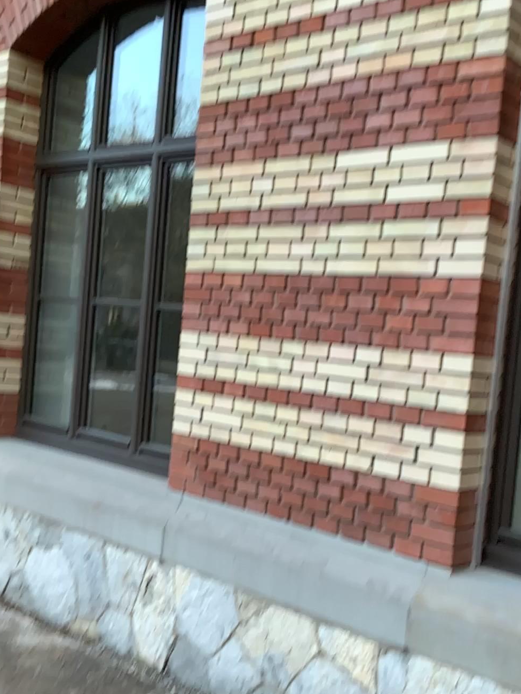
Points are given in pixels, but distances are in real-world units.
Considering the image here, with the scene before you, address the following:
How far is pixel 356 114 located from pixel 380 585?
6.08 ft

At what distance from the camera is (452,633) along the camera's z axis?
9.59 feet

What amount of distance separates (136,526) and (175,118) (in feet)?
7.16

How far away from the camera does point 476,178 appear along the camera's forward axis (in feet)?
9.99

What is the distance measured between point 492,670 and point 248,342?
1.69 metres

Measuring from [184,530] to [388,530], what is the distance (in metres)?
1.11

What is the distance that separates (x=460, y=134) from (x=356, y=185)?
0.48 m

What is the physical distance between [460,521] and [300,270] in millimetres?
1230

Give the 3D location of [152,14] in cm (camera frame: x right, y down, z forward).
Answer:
(-59, -181, 471)

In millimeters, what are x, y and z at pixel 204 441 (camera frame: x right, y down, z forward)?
(-261, 443, 3926)

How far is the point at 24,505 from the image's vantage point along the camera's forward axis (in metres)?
4.85

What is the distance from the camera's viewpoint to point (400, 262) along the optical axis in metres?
3.25

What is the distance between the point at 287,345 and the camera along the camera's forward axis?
3.60 m

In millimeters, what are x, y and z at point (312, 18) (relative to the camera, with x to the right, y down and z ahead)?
(217, -1369, 3599)

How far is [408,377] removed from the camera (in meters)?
3.21

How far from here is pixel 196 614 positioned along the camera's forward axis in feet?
12.4

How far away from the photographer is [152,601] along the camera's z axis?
3.90 meters

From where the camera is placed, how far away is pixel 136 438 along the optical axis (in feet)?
15.9
